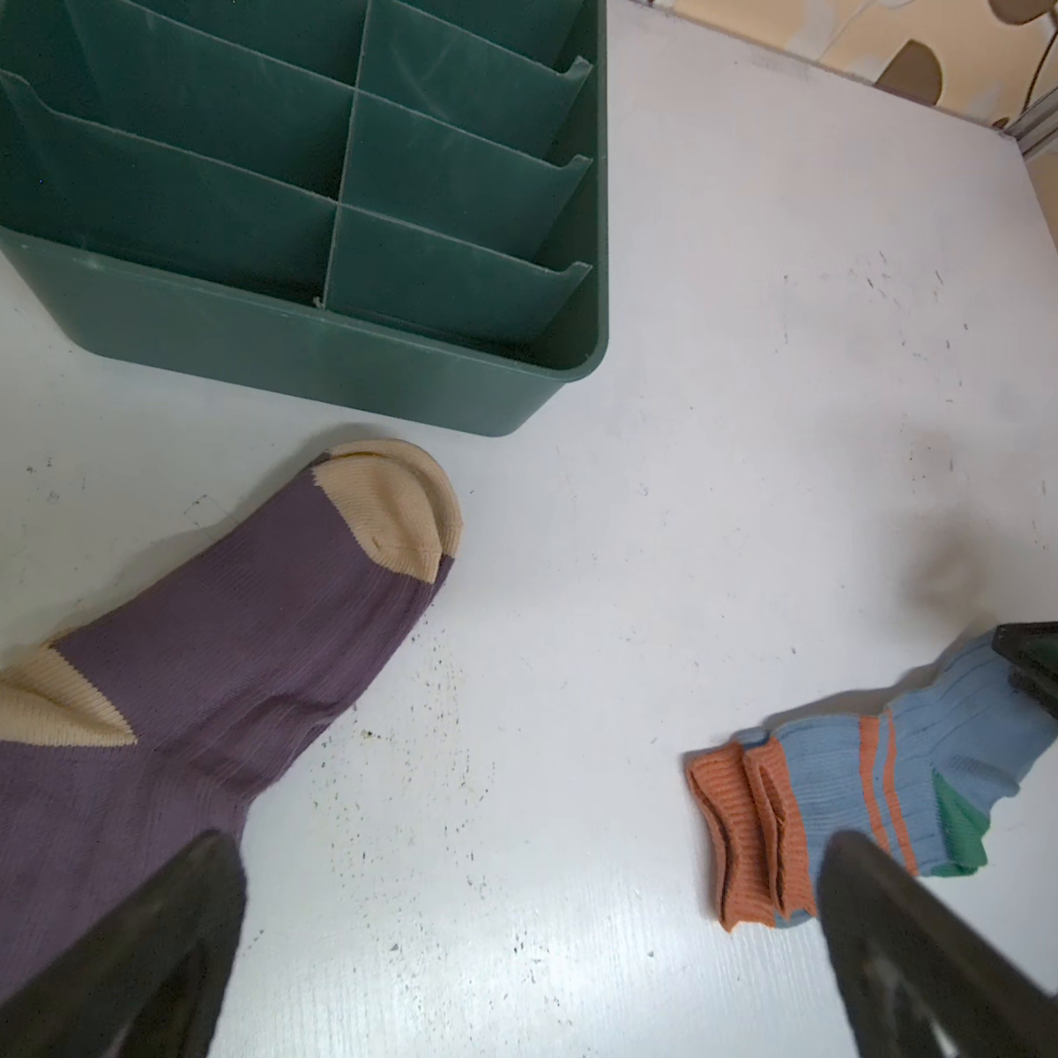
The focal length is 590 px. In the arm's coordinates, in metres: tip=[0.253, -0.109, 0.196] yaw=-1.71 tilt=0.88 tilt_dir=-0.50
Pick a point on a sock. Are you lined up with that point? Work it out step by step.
Sock: at (143, 721)
Where the gripper would land if it went straight down: (362, 796)
Gap right in the picture ~ -0.085 m
Gap up in the picture ~ 0.029 m
Picture right, in the arm's axes = (cos(yaw), sin(yaw)) = (cos(-1.71), sin(-1.71)) = (-0.139, -0.990)
Picture up, in the arm's axes = (-sin(yaw), cos(yaw)) = (0.990, -0.139)
Move = gap right * picture right + gap up * picture up = -0.085 * (-0.139, -0.990) + 0.029 * (0.990, -0.139) = (0.041, 0.080) m
Goal = tip + move = (0.253, -0.109) + (0.041, 0.080) = (0.294, -0.029) m
Distance to move = sqrt(0.041**2 + 0.080**2) = 0.090 m
Lined up (within 0.02 m)? 0.090 >= 0.02, so no
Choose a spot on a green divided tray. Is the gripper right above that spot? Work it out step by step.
Green divided tray: at (290, 196)
Where the gripper would land if it went straight down: (362, 796)
Gap right in the picture ~ -0.057 m
Gap up in the picture ~ 0.218 m
Picture right, in the arm's axes = (cos(yaw), sin(yaw)) = (cos(-1.71), sin(-1.71)) = (-0.139, -0.990)
Picture up, in the arm's axes = (-sin(yaw), cos(yaw)) = (0.990, -0.139)
Move = gap right * picture right + gap up * picture up = -0.057 * (-0.139, -0.990) + 0.218 * (0.990, -0.139) = (0.224, 0.026) m
Goal = tip + move = (0.253, -0.109) + (0.224, 0.026) = (0.477, -0.083) m
Distance to move = sqrt(0.224**2 + 0.026**2) = 0.226 m
Lined up (within 0.02 m)? 0.226 >= 0.02, so no
